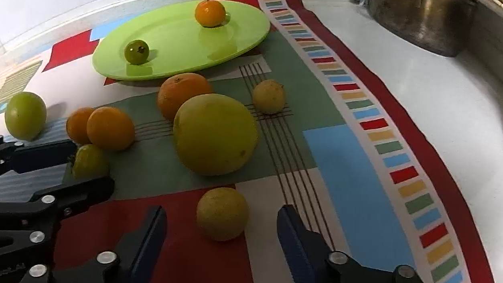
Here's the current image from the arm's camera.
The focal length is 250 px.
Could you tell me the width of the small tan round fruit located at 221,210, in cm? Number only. 2.6
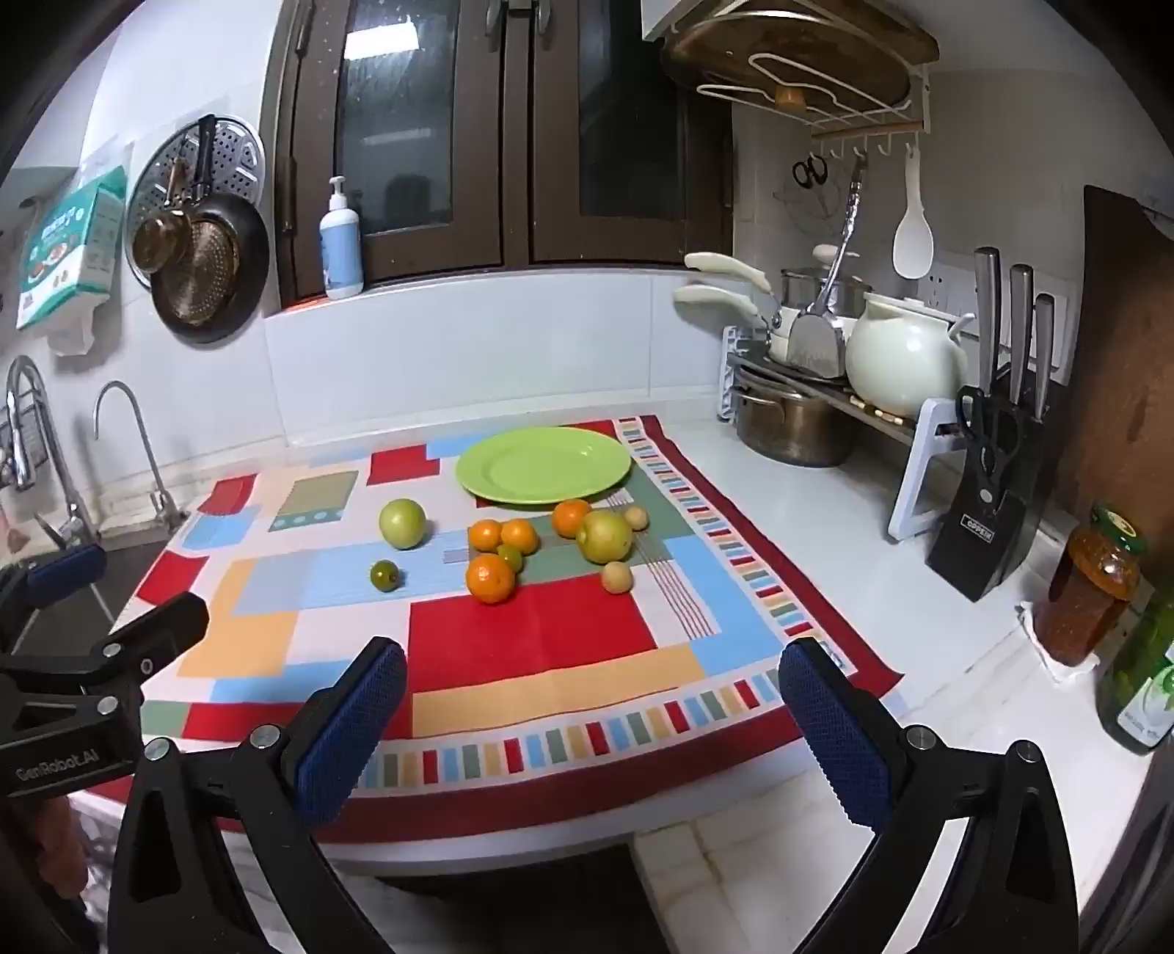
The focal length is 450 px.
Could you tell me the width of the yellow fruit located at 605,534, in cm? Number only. 4.8
